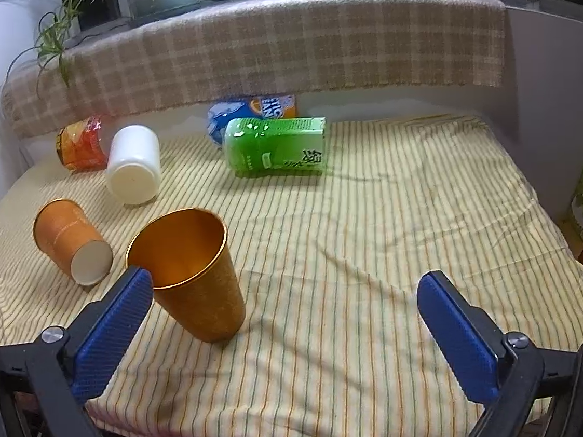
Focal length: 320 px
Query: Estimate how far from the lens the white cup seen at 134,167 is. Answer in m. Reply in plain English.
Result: The distance from the camera to the white cup seen at 134,167 is 0.349 m.
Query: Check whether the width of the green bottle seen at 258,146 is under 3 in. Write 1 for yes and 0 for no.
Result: 1
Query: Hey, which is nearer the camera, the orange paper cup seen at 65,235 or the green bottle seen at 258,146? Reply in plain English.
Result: Between the orange paper cup seen at 65,235 and the green bottle seen at 258,146, the one more in the foreground is the orange paper cup.
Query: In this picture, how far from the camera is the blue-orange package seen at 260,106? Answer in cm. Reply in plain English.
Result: The range from the camera to the blue-orange package seen at 260,106 is 42.7 cm.
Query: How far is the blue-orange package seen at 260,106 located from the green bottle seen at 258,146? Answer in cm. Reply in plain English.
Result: Straight-line distance, the blue-orange package seen at 260,106 to the green bottle seen at 258,146: 8.6 cm.
